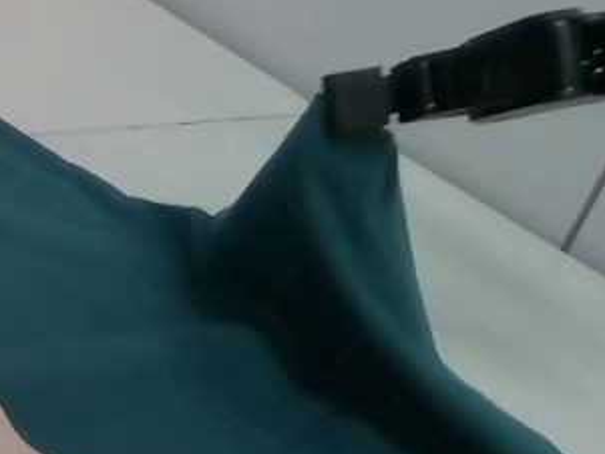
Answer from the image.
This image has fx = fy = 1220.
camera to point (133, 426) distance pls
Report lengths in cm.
It's roughly 38.2 centimetres from the lens.

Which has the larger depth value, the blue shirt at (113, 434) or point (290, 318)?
Looks like point (290, 318).

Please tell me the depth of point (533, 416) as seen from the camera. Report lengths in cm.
Looks like 52.9 centimetres.

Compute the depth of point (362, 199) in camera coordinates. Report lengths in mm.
445 millimetres.

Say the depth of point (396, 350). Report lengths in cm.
It's 44.3 centimetres away.

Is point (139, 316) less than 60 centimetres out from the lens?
Yep

